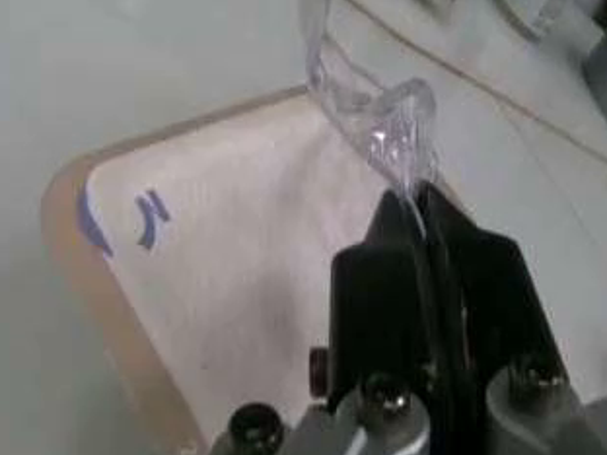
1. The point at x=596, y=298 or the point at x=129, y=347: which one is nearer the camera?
The point at x=129, y=347.
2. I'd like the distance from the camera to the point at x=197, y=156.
Approx. 206 millimetres.
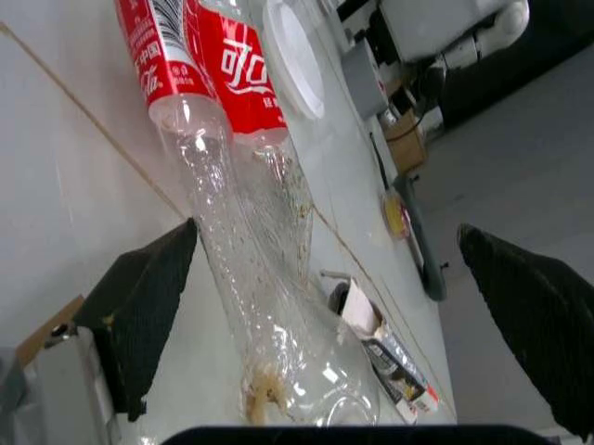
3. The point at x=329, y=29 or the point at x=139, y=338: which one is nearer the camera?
The point at x=139, y=338.
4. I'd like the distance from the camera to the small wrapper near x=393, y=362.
Approx. 264 millimetres.
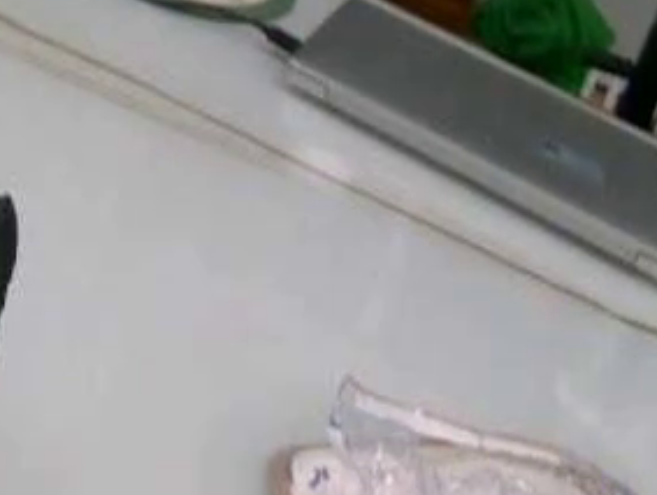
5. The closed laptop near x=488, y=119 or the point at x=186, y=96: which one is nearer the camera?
The point at x=186, y=96.
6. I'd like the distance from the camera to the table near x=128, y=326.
Approx. 357 millimetres.
